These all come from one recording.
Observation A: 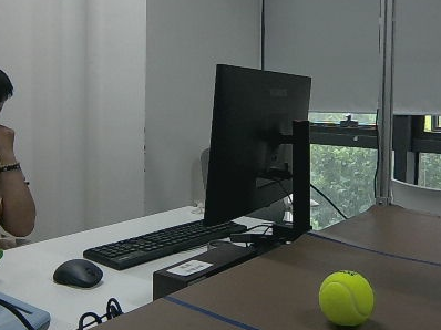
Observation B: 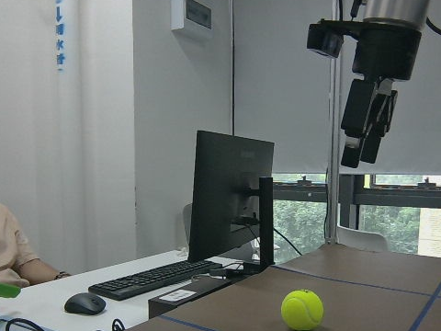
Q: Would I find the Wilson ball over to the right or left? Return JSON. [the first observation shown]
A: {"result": "right"}
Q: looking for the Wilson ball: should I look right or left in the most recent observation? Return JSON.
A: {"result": "right"}
